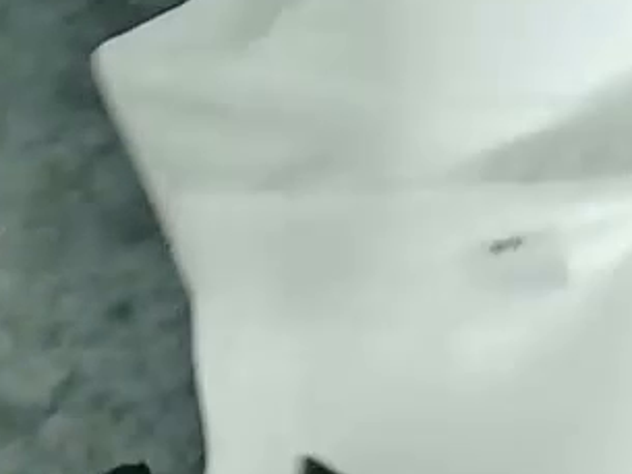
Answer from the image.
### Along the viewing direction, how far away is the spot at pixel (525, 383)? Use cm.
16.2 cm

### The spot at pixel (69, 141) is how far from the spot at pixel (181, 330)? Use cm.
4.1 cm

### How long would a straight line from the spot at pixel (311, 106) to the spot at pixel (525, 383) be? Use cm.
5.9 cm

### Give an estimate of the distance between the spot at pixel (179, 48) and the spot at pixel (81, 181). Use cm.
3.1 cm

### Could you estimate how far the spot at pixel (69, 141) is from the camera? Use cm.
17.2 cm

